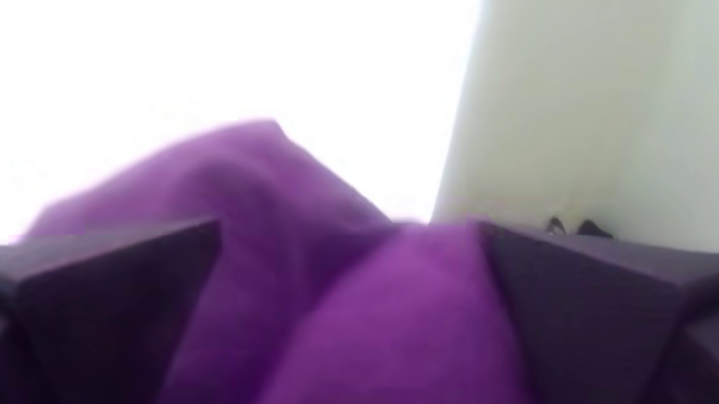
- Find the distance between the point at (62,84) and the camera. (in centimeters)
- 37.9cm
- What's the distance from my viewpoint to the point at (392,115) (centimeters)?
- 64.6cm
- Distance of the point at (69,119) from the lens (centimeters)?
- 40.9cm
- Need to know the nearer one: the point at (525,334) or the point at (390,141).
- the point at (525,334)
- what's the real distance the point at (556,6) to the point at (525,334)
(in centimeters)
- 78.1cm
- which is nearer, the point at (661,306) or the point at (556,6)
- the point at (661,306)
